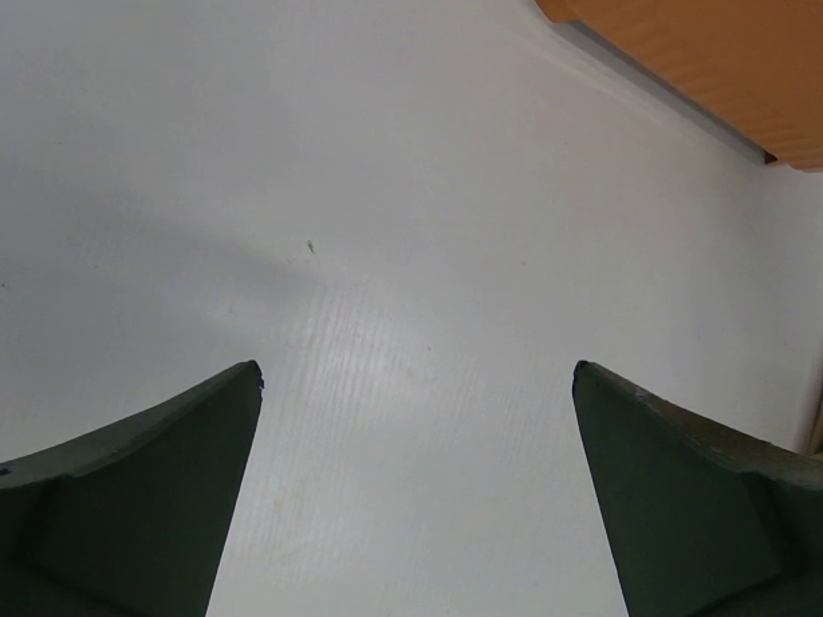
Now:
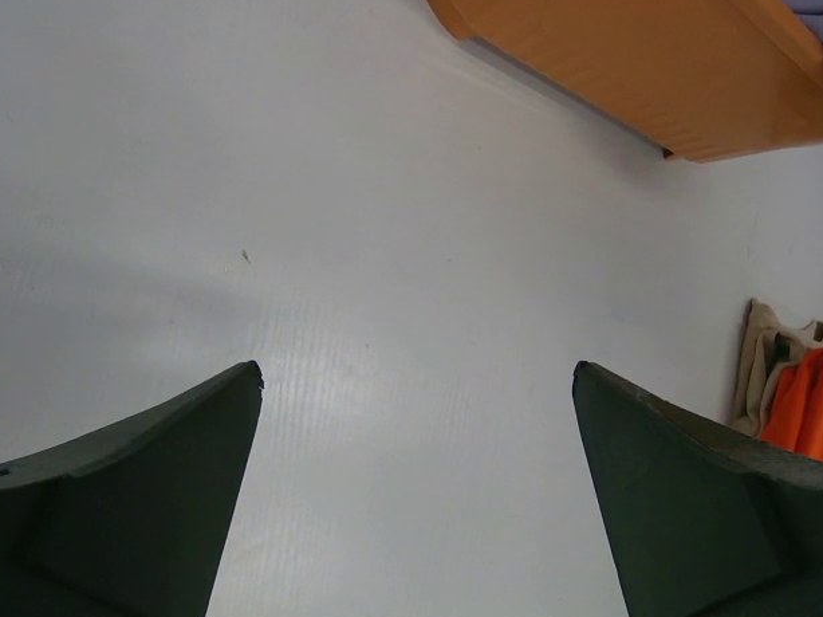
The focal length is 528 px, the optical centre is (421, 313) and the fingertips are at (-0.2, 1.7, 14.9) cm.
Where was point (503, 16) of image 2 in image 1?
out of view
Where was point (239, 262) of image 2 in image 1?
[303, 252]
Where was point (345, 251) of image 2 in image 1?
[413, 246]
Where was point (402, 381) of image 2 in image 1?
[461, 387]
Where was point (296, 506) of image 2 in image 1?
[343, 509]
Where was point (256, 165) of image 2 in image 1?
[328, 149]
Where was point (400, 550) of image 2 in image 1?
[443, 561]
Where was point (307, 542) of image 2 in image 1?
[350, 546]
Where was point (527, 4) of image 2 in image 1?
out of view
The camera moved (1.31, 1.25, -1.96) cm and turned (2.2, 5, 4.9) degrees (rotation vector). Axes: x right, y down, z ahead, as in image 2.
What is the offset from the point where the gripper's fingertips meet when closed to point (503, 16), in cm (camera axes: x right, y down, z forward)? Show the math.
Match in image 1: out of view, so can't triangulate
Depth ≈ 31.3 cm
Right of the camera = (x - centre x) · depth / focal length = (503 - 421) · 31.3 / 528 = 4.9 cm
Down from the camera = (y - centre y) · depth / focal length = (16 - 313) · 31.3 / 528 = -17.6 cm
Offset = (right, down, depth) - fingertips = (4.9, -17.6, 31.3) - (-0.2, 1.7, 14.9) = (5.1, -19.3, 16.4) cm
If I closed now, would that point be between the fingertips? no
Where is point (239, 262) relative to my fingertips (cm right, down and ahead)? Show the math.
Match in image 1: (303, 252)
Lens distortion: small
With the camera's turn undone = (303, 252) rotated by (-2.2, -5, -4.9) degrees = (250, 284)
Shift in y = 284 - 262 = 22 px
Pixels from centre = 284 - 313 = -29 px
Depth = (focal length · move down - pixels from centre · move ahead) / shift = (528 · 1.25 - (-29) · (-1.96)) / 22 = (660 - 56.84) / 22 = 603.16 / 22 = 27.4 cm
Right of the camera = (x - centre x) · depth / focal length = (239 - 421) · 27.4 / 528 = -9.4 cm
Down from the camera = (y - centre y) · depth / focal length = (262 - 313) · 27.4 / 528 = -2.6 cm
Offset = (right, down, depth) - fingertips = (-9.4, -2.6, 27.4) - (-0.2, 1.7, 14.9) = (-9.2, -4.3, 12.5) cm
If I closed now, would that point be between the fingertips? no
